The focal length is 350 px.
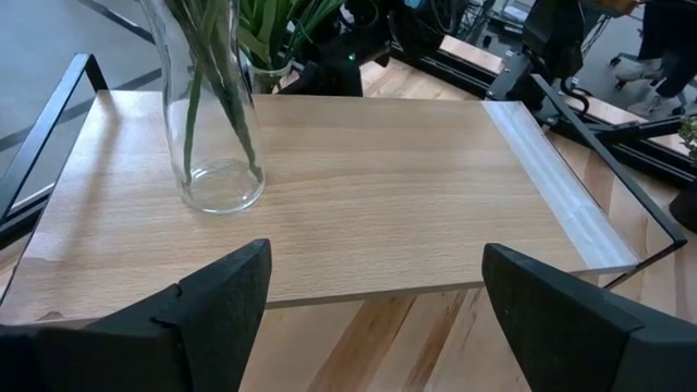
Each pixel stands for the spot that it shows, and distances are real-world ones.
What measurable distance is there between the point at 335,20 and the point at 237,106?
8.94 inches

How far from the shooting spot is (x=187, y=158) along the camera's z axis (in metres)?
0.216

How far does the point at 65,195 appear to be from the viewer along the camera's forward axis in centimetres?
22.2

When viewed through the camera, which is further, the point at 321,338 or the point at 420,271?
the point at 321,338

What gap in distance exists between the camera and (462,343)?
35.8 centimetres

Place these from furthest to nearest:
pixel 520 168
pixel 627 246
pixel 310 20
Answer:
1. pixel 310 20
2. pixel 520 168
3. pixel 627 246

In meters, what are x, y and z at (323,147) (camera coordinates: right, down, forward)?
(-0.022, -0.042, 0.289)

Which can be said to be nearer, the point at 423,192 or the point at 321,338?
the point at 423,192

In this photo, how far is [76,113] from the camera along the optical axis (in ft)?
5.247

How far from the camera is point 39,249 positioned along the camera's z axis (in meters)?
0.197

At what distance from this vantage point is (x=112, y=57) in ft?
6.346

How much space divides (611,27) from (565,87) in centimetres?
341.8

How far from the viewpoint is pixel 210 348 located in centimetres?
6.9

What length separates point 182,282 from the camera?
75mm

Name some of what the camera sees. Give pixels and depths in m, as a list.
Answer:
- shelf (370, 196): 0.263 m

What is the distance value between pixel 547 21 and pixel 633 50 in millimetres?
3255

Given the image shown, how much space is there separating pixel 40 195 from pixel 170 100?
11.64 inches

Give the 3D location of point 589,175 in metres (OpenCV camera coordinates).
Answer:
(0.390, -0.038, 0.571)
